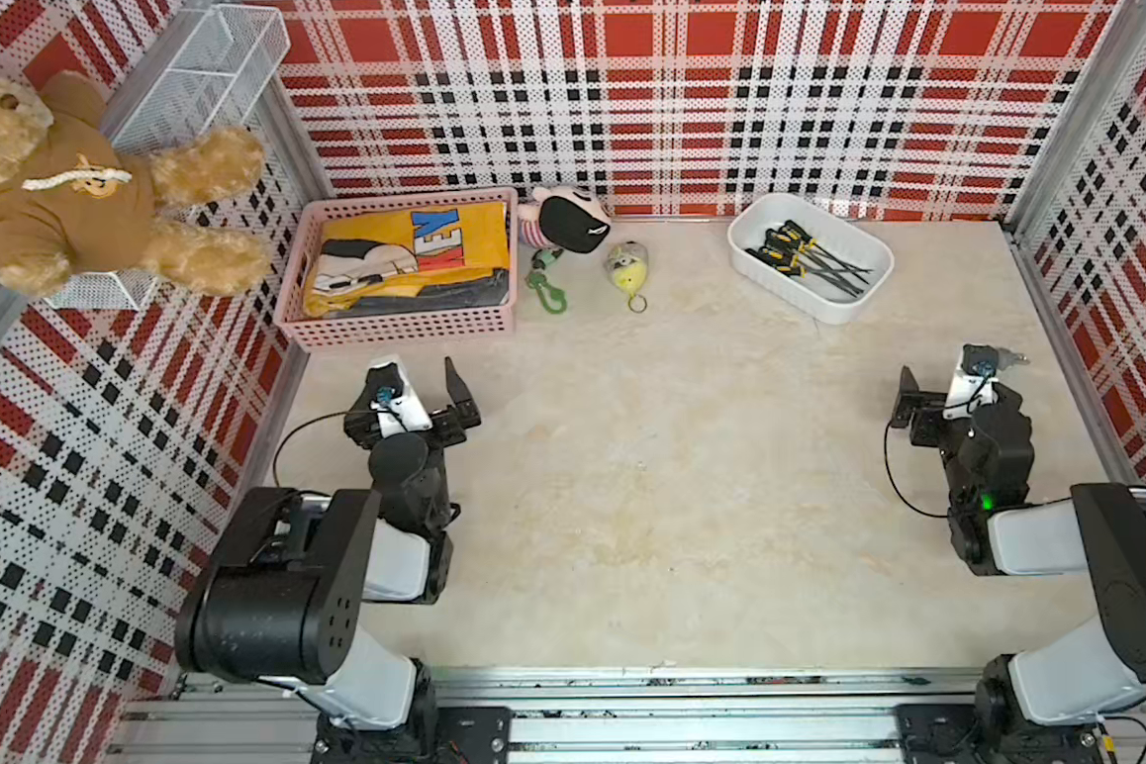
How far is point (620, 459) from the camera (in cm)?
96.5
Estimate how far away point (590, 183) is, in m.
1.248
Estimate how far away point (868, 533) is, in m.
0.901
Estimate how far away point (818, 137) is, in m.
1.173
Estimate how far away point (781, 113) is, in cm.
113.7
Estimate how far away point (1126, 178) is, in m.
1.014
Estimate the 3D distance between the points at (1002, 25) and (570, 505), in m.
0.877
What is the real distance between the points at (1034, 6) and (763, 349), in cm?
59.6
